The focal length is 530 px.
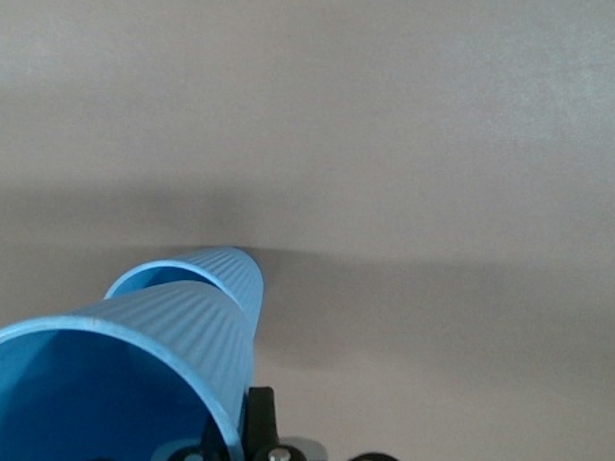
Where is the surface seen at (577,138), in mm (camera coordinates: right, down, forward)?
(165, -57, 328)

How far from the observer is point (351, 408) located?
1.237 ft

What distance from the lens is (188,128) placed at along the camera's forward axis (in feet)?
1.164

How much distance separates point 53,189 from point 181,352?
0.295 m

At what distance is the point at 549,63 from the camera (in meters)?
0.322

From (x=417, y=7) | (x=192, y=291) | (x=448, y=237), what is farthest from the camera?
(x=448, y=237)

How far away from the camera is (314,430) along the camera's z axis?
0.383m

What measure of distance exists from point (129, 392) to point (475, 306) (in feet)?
0.759

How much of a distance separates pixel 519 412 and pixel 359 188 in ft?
0.612

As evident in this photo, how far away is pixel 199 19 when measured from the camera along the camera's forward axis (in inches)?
13.43

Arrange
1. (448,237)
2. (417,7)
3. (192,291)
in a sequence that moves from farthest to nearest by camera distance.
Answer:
(448,237), (417,7), (192,291)

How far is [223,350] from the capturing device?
154 mm

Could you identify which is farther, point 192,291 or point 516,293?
point 516,293

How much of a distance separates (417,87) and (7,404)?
0.278 meters

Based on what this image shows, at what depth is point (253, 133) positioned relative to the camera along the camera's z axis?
35.0cm

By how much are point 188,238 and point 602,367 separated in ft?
0.946

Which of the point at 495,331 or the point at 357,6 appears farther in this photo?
the point at 495,331

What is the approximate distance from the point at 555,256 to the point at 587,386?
0.091m

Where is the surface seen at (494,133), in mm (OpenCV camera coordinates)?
(116, -60, 333)

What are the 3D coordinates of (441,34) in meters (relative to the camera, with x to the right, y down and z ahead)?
(0.082, -0.121, 0.326)

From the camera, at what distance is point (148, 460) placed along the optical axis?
20.0 cm

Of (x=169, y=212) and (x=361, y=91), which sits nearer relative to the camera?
(x=361, y=91)

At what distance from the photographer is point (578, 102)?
32.4cm
